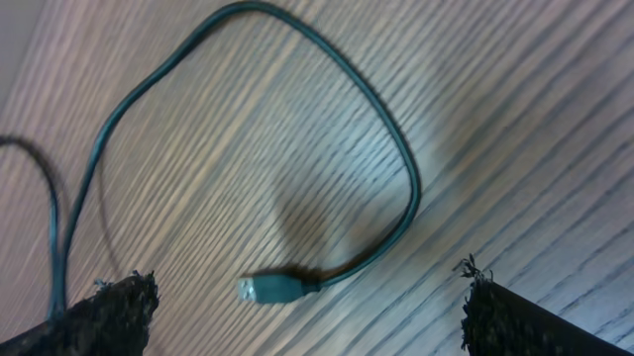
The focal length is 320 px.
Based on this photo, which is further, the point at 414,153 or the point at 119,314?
the point at 414,153

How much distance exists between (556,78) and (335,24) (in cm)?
9.2

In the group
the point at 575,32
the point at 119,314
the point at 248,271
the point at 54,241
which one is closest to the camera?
the point at 119,314

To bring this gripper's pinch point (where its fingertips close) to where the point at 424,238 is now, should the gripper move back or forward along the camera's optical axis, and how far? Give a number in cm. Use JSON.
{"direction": "forward", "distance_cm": 4.6}

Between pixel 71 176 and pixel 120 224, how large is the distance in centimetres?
5.2

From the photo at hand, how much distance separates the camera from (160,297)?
0.196m

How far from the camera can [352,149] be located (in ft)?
0.489

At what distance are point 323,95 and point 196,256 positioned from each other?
116mm

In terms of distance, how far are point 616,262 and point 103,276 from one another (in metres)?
0.272

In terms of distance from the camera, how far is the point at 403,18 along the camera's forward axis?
0.137 m

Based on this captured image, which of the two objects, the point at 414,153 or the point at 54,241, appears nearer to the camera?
the point at 414,153

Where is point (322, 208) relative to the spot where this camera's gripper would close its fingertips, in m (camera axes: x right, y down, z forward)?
(0.004, -0.020, 0.061)

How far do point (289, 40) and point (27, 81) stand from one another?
0.200 m

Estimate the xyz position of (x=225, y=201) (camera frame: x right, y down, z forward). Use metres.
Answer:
(-0.048, 0.013, 0.175)

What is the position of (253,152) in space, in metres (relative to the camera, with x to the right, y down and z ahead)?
(-0.031, -0.012, 0.167)

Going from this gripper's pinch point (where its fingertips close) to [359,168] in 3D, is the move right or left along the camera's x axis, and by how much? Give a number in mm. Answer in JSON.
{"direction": "right", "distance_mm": 21}

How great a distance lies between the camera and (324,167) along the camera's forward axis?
154 mm

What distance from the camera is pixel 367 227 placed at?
15.0 centimetres

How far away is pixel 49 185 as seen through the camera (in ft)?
0.732

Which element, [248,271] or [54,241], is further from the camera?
[54,241]

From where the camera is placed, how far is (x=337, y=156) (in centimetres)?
15.2

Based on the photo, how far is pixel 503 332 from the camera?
79 mm

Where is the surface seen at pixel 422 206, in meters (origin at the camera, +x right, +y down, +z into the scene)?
(0.048, 0.013, 0.141)

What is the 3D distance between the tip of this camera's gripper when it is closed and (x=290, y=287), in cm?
6.9

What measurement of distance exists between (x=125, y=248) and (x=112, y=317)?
14.8 cm

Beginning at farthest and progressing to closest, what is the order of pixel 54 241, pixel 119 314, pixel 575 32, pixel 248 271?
pixel 54 241
pixel 248 271
pixel 575 32
pixel 119 314

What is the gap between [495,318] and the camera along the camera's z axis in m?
0.082
